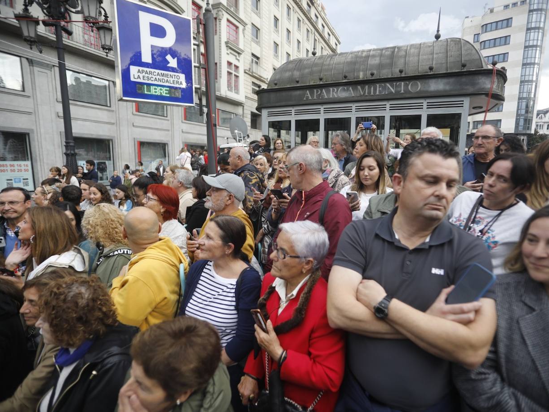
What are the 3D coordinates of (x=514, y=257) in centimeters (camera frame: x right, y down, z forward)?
(132, 28, 145)

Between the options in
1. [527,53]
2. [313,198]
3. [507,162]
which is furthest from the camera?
[527,53]

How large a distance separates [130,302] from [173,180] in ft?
11.1

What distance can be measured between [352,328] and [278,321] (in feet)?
1.84

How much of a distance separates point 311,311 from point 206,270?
3.49ft

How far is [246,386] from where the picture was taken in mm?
1975

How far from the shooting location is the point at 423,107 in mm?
9076

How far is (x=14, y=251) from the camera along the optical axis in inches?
120

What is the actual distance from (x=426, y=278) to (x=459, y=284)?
158 millimetres

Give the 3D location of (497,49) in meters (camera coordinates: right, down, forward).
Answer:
(42.35, -29.56, 50.15)

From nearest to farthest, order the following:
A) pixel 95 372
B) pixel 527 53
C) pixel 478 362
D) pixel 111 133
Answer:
pixel 478 362 → pixel 95 372 → pixel 111 133 → pixel 527 53

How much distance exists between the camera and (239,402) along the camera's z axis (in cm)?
232

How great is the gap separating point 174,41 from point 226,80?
17854 mm

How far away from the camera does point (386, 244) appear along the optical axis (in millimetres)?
1517

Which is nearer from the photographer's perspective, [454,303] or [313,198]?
[454,303]

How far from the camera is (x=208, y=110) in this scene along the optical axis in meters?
5.27

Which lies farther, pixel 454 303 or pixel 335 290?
pixel 335 290

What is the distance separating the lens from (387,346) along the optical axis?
138 cm

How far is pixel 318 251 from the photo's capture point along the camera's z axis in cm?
183

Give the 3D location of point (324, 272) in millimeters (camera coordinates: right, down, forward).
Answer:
(420, 546, 2251)

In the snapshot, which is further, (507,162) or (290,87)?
(290,87)

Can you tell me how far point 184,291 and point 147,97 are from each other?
5363 millimetres

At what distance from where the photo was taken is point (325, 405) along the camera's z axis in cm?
169
